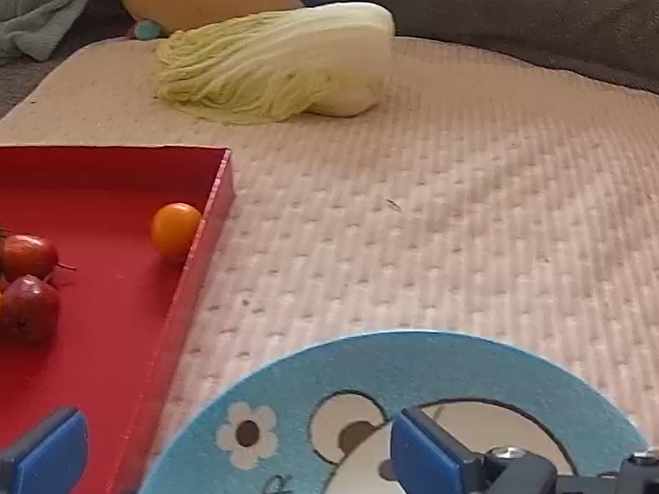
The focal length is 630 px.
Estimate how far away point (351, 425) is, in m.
0.256
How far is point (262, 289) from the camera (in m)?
0.331
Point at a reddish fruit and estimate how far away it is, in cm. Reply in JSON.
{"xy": [28, 301], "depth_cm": 30.2}
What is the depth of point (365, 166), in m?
0.403
